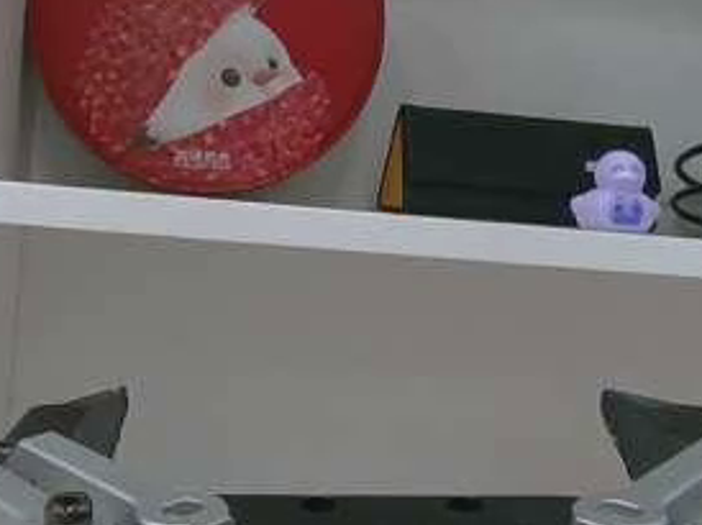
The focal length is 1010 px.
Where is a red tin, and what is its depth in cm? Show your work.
Position in the image: (203, 19)
Edge pixels: (29, 17), (385, 17)
Apparent span = 385 − 29 = 356 px
True span ≈ 21.5 cm
Distance = focal length × true span ÷ apparent span = 1010 × 21.5 ÷ 356 = 61.0 cm
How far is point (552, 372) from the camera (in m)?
0.714
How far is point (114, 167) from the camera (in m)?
0.598
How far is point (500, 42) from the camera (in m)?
0.713
